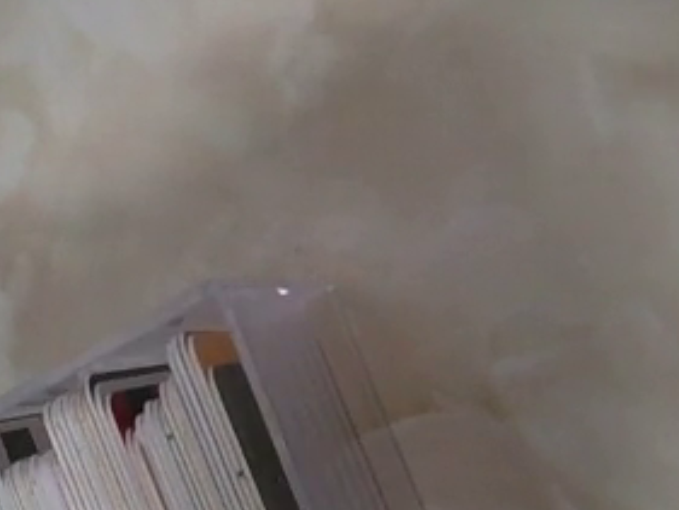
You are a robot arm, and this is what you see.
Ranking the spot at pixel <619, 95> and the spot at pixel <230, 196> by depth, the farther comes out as the spot at pixel <230, 196>.
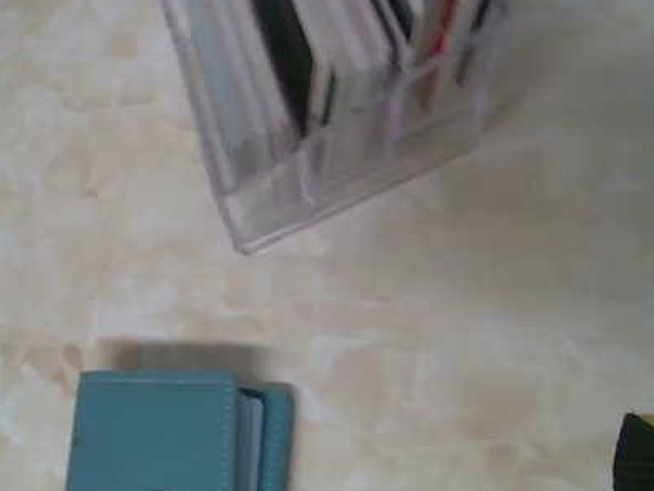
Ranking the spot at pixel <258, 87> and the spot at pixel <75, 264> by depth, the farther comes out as the spot at pixel <75, 264>.
